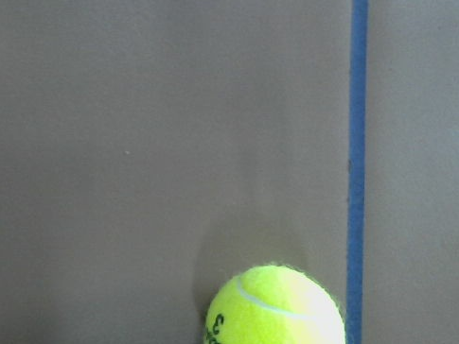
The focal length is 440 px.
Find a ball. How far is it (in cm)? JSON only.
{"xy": [275, 333], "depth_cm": 19.1}
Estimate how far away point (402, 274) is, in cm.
26.5
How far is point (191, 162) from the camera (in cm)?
25.0
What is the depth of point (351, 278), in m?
0.26
